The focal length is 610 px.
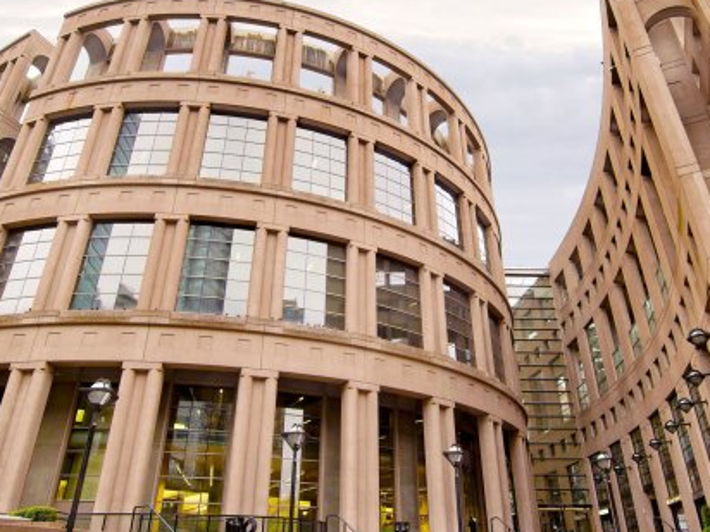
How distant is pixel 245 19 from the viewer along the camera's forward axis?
3054 cm

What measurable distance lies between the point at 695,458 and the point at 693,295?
13004 mm

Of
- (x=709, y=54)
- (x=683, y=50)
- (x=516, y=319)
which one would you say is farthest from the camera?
(x=516, y=319)

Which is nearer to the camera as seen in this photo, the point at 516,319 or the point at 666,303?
the point at 666,303

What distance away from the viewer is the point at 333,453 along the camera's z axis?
2505 cm

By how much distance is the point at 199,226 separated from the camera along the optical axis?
2543cm

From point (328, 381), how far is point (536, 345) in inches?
1722

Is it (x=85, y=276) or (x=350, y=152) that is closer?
(x=85, y=276)

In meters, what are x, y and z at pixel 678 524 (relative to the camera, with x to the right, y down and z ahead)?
(19.52, 15.56, 38.60)

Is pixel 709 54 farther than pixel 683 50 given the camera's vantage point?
No

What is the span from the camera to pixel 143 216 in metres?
24.9

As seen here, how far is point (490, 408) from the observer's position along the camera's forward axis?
2878cm

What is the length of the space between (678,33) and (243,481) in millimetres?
25494

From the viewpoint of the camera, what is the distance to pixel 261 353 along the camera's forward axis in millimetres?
22946

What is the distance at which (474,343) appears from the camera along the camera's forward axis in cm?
3031

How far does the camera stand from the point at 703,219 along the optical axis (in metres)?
18.2

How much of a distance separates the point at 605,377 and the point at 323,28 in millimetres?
34279

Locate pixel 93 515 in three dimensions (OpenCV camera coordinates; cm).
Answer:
(-823, 782, 1936)

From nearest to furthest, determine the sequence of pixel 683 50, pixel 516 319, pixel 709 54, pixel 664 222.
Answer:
pixel 709 54 → pixel 683 50 → pixel 664 222 → pixel 516 319

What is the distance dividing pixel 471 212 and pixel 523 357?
3293 centimetres

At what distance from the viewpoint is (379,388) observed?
24.6 metres

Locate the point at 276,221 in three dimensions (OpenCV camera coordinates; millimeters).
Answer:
(-3348, -1926, 25577)

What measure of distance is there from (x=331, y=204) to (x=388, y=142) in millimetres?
5900
